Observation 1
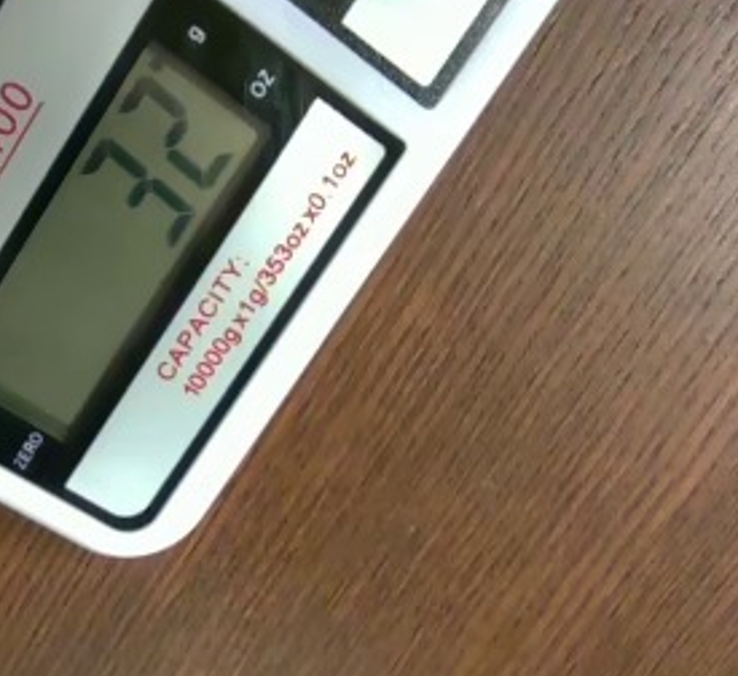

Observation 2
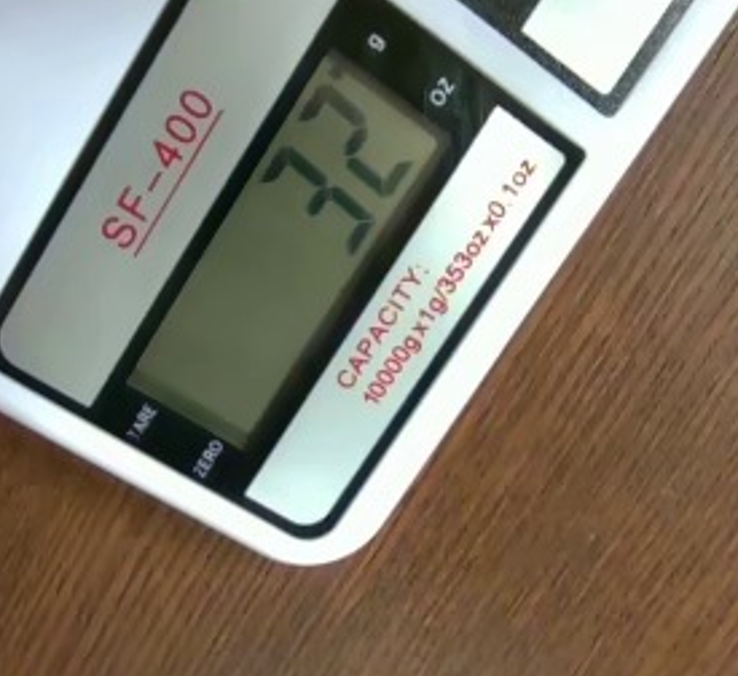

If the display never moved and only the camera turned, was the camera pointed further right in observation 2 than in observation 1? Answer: no
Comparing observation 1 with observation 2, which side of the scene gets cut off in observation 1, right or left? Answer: left
